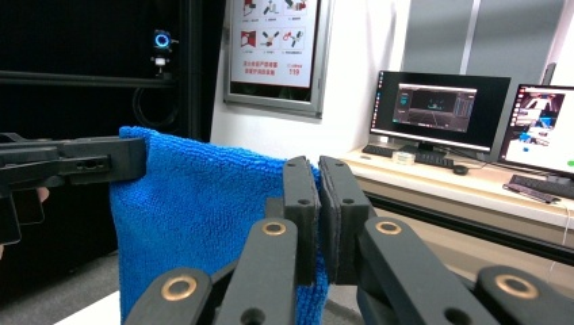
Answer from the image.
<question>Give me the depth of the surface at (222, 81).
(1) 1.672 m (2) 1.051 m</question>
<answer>1</answer>
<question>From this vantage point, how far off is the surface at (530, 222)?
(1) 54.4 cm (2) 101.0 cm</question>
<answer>2</answer>
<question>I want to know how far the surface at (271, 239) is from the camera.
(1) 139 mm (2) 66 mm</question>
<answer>2</answer>
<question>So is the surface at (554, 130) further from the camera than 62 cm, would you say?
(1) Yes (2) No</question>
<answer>1</answer>
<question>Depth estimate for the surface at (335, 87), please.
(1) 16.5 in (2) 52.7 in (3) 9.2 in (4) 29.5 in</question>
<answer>2</answer>
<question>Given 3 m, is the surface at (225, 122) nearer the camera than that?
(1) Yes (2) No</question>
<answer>1</answer>
